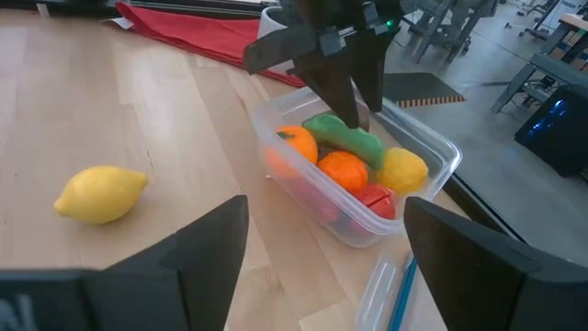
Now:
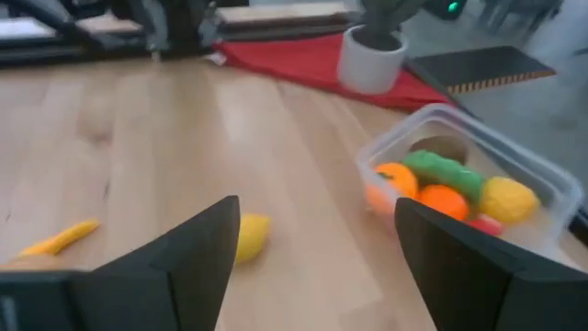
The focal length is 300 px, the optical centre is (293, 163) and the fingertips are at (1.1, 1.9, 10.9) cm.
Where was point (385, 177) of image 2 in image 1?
[283, 139]
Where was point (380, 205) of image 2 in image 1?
[278, 168]
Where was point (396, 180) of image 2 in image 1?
[294, 142]
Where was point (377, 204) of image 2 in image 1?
[275, 168]
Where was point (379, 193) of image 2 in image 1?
[278, 154]
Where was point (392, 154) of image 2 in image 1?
[293, 119]
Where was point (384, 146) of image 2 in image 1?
[284, 110]
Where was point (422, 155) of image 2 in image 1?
[322, 119]
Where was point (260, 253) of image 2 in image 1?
[132, 214]
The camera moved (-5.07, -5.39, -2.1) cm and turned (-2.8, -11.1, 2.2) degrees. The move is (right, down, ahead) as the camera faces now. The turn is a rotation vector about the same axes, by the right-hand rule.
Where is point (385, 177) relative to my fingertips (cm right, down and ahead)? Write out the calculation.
Match in image 1: (283, 139)
Lens distortion: small
With the camera's turn undone = (283, 139) rotated by (2.8, 11.1, -2.2) degrees = (340, 123)
Parallax in y = 123 - 177 = -54 px
Pixels from centre = 123 - 163 = -40 px
Depth = (focal length * move down - pixels from centre * move ahead) / parallax = (300 * (-5.39) - (-40) * (-2.1)) / (-54) = (-1617 - 84) / (-54) = -1701 / (-54) = 31.5 cm
Right of the camera = (x - centre x) * depth / focal length = (385 - 293) * 31.5 / 300 = 9.7 cm
Down from the camera = (y - centre y) * depth / focal length = (177 - 163) * 31.5 / 300 = 1.5 cm
Offset = (right, down, depth) - fingertips = (9.7, 1.5, 31.5) - (1.1, 1.9, 10.9) = (8.6, -0.4, 20.6) cm
Between the fingers? no
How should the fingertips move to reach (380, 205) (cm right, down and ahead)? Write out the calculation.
Match in image 1: (278, 168)
Lens distortion: small
With the camera's turn undone = (278, 168) rotated by (2.8, 11.1, -2.2) degrees = (336, 153)
Parallax in y = 153 - 205 = -52 px
Pixels from centre = 153 - 163 = -10 px
Depth = (focal length * move down - pixels from centre * move ahead) / parallax = (300 * (-5.39) - (-10) * (-2.1)) / (-52) = (-1617 - 21) / (-52) = -1638 / (-52) = 31.5 cm
Right of the camera = (x - centre x) * depth / focal length = (380 - 293) * 31.5 / 300 = 9.1 cm
Down from the camera = (y - centre y) * depth / focal length = (205 - 163) * 31.5 / 300 = 4.4 cm
Offset = (right, down, depth) - fingertips = (9.1, 4.4, 31.5) - (1.1, 1.9, 10.9) = (8.0, 2.5, 20.6) cm
Between the fingers? no
